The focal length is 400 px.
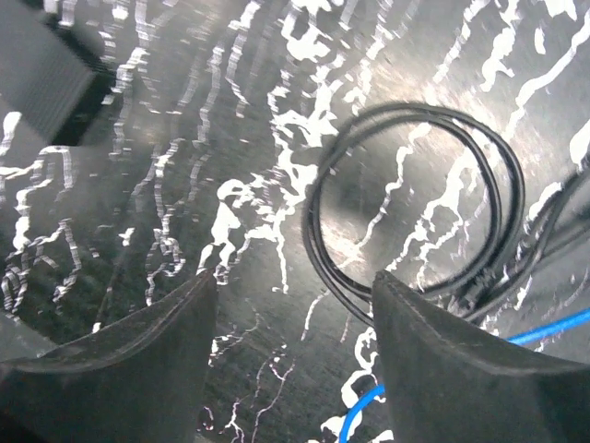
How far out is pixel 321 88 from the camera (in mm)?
263

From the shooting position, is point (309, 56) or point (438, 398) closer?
point (438, 398)

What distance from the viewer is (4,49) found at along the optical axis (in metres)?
0.280

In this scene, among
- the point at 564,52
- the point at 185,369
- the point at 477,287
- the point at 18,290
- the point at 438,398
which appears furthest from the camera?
the point at 18,290

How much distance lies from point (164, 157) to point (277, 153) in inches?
3.43

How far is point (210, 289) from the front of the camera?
0.136 metres

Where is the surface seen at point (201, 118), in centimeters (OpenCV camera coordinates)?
(-6.7, -7.3, 28.6)

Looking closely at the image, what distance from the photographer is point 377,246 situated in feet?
0.905

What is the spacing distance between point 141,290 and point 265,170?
0.477 ft

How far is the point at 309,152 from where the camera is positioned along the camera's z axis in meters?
0.273

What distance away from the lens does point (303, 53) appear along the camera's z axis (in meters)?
0.261

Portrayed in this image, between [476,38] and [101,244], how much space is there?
12.12 inches

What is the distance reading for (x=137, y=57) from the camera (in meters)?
0.287

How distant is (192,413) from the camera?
0.374 ft

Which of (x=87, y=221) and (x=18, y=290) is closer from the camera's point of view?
(x=87, y=221)

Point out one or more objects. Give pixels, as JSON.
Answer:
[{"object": "coiled black cable", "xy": [414, 204]}]

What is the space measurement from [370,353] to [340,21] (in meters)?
0.228

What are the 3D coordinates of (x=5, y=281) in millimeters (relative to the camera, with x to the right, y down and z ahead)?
(-259, 53, 356)
